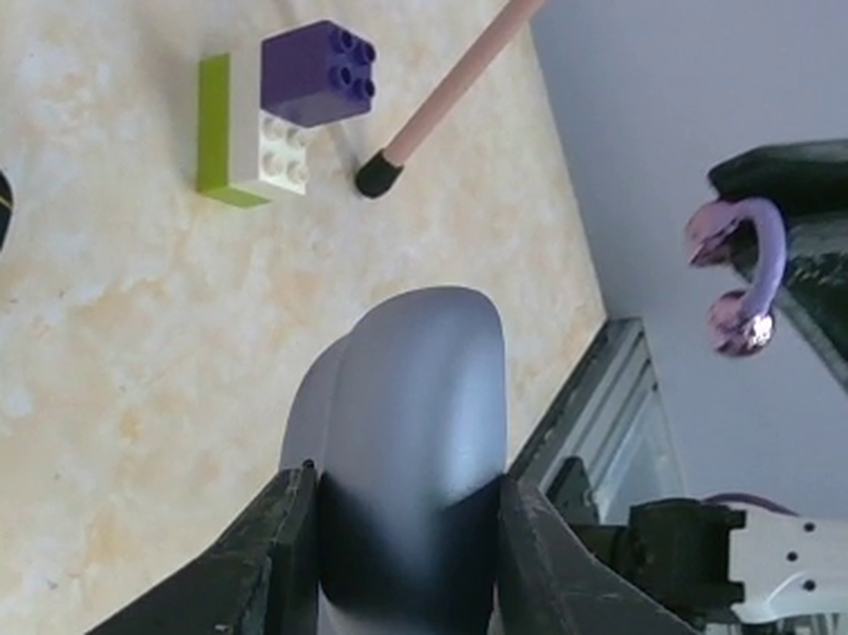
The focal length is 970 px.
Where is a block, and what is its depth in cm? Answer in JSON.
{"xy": [317, 57], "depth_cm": 41.3}
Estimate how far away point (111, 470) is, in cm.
39.5
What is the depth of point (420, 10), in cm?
62.9
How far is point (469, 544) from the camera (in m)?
0.14
